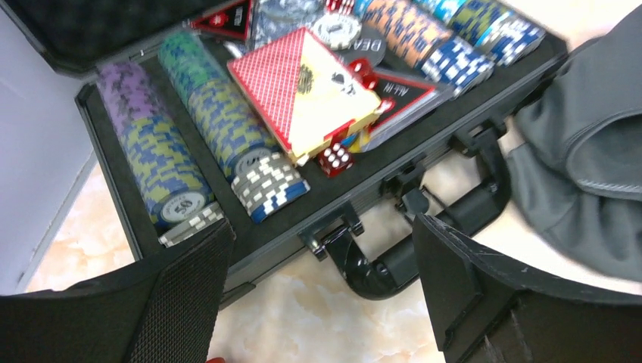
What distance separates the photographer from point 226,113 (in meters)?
0.216

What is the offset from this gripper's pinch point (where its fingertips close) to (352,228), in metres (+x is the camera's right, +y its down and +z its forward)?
(0.015, 0.008, 0.044)

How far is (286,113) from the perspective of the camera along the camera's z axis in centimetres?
20.4

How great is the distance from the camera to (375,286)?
0.201 m

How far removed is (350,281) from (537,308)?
5.64 inches

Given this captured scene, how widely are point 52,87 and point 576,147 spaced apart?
43.2 cm

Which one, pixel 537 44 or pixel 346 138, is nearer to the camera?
pixel 346 138

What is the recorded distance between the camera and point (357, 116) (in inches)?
7.82

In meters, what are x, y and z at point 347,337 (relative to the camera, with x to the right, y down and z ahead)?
(0.013, 0.099, 0.207)

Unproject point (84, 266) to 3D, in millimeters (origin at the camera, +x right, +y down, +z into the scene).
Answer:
(-182, 64, 244)

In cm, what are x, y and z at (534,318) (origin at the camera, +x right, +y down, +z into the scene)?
(4.1, 2.7, 6.3)

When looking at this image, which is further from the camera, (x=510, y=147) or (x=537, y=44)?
(x=510, y=147)

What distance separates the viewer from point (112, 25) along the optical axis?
259 millimetres

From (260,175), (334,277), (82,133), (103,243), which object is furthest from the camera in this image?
(82,133)

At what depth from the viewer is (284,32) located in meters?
0.259

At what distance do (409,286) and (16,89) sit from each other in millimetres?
353

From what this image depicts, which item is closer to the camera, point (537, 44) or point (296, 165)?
point (296, 165)

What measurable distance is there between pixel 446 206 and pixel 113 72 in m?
0.268

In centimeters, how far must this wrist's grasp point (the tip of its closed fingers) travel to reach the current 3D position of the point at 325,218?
4.2

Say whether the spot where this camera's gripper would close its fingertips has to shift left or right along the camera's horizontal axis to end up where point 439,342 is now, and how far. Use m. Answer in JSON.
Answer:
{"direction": "right", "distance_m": 0.041}

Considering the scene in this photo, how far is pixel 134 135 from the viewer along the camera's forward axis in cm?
21.8

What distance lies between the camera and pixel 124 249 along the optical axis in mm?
247

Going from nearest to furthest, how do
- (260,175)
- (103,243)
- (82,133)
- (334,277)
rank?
(260,175)
(334,277)
(103,243)
(82,133)

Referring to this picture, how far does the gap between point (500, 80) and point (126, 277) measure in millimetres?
246

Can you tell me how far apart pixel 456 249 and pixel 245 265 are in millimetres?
120

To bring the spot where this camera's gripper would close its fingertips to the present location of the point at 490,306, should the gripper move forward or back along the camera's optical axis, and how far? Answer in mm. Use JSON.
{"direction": "back", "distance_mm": 70}

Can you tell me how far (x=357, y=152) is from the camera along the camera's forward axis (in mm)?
210
